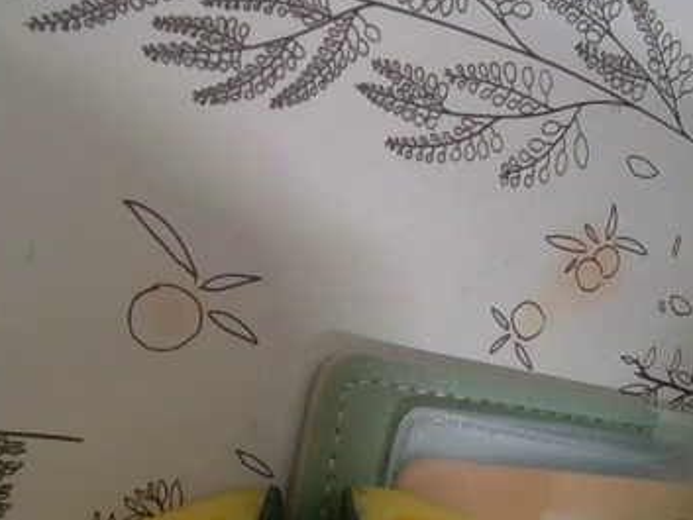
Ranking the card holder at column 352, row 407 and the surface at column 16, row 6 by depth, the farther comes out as the card holder at column 352, row 407.
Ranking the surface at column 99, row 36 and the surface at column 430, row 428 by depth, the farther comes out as the surface at column 430, row 428.
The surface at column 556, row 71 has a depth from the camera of 110mm.
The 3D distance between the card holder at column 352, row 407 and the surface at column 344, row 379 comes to 4mm.
